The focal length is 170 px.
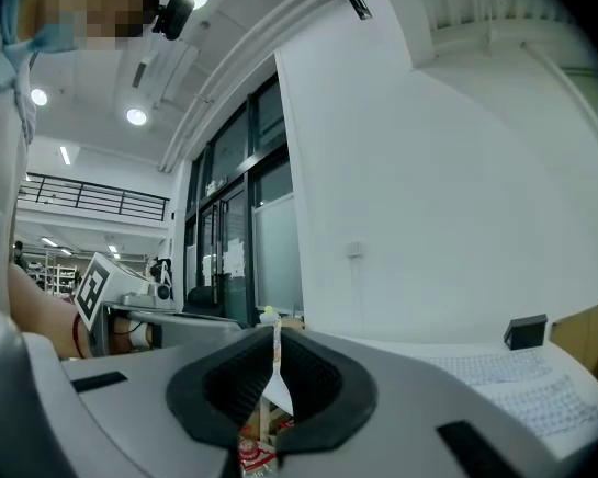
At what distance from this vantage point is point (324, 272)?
1.059m

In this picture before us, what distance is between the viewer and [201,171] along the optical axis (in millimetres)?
3362

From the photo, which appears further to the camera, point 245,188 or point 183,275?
point 183,275

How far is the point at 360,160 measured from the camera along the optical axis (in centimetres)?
100.7

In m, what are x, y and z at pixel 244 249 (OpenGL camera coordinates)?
(-0.719, -0.135, -2.087)

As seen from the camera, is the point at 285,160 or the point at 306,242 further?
the point at 285,160

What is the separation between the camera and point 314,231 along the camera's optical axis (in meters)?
1.144

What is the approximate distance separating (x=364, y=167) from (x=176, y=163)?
548.0 cm

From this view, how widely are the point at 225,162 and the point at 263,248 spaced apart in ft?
6.786

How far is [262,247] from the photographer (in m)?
1.937

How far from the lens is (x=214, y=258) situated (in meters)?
2.504

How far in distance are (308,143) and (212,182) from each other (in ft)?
7.816

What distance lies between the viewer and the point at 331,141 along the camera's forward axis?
45.08 inches

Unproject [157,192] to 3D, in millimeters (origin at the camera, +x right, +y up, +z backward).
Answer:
(-4144, 1464, -3811)

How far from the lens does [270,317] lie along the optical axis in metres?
0.646

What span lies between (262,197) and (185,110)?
3384 mm
